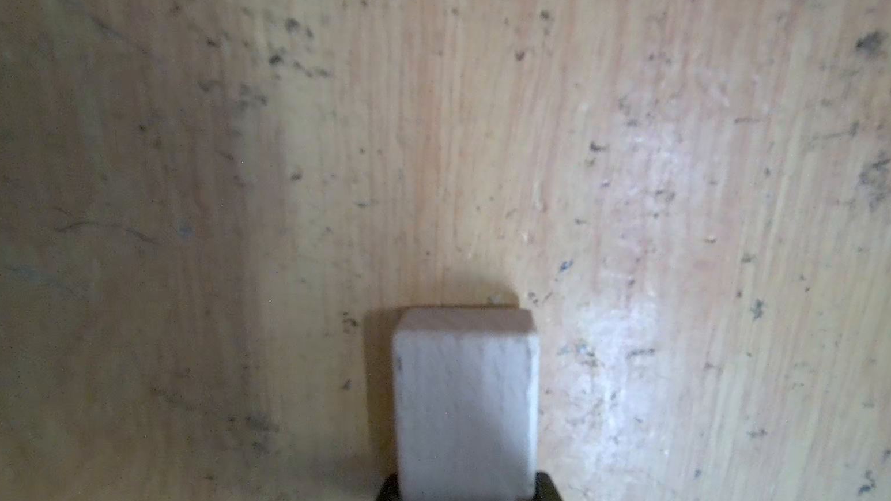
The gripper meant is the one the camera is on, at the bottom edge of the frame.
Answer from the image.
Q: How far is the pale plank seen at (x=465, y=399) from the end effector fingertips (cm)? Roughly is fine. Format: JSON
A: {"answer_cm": 3}
